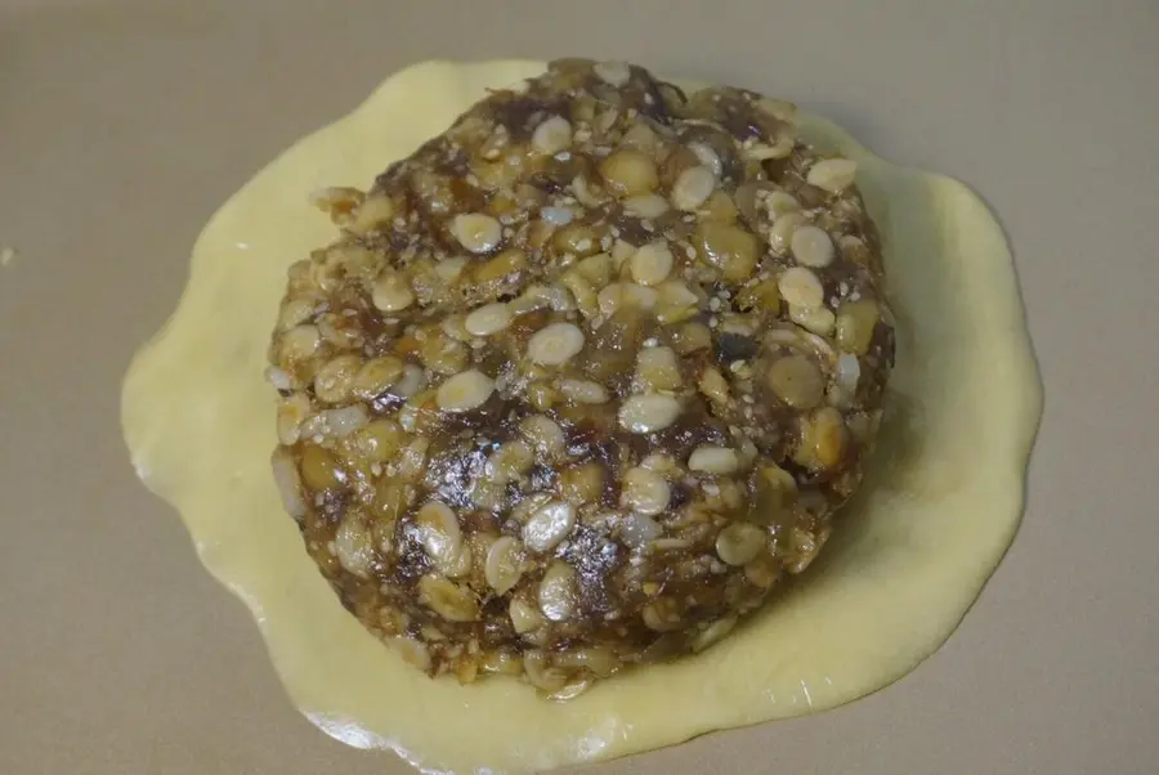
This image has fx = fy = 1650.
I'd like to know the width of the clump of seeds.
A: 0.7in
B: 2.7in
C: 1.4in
B: 2.7in
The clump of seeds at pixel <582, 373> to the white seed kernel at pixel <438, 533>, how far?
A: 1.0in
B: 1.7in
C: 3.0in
A: 1.0in
